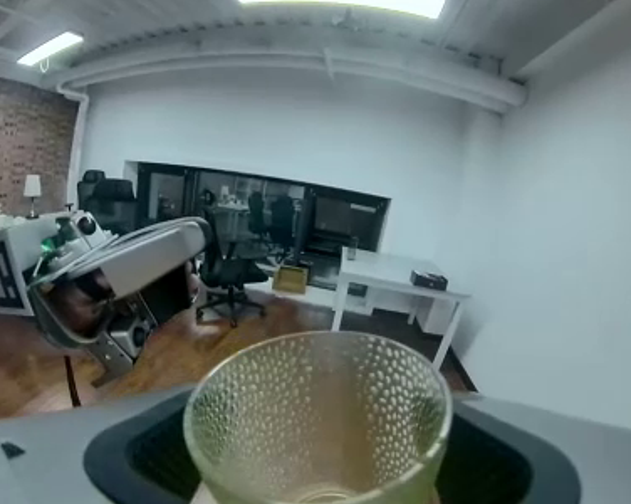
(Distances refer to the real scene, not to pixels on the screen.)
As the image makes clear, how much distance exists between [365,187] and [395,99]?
33.51 inches

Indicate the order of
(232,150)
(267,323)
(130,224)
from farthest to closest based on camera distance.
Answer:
(232,150), (267,323), (130,224)

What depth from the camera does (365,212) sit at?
2540mm

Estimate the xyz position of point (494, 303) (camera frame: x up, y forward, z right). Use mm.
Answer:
(-328, 1437, 1164)

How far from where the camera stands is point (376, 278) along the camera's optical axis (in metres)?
1.499

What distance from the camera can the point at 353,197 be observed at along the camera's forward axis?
2542mm

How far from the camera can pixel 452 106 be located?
6.456 feet

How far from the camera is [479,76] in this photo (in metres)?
1.338

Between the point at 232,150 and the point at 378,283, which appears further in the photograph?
the point at 232,150

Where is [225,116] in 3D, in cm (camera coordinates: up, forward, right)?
(136.6, 233.2, -90.4)

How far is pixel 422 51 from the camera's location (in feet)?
5.690

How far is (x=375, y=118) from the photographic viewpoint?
2.123 metres

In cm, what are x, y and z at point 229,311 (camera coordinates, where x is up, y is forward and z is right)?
(-50.9, 208.6, -74.2)

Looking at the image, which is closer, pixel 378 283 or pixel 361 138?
pixel 378 283

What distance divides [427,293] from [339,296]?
1.762 feet

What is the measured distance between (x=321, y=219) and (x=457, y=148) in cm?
148.9

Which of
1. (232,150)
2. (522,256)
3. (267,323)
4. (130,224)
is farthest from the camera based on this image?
(232,150)

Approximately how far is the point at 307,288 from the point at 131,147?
2692mm

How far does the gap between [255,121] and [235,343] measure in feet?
6.586

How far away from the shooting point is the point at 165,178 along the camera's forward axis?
2749 millimetres

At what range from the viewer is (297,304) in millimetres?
2445

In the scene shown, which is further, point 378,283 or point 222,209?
point 222,209

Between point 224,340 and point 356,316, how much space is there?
1242mm
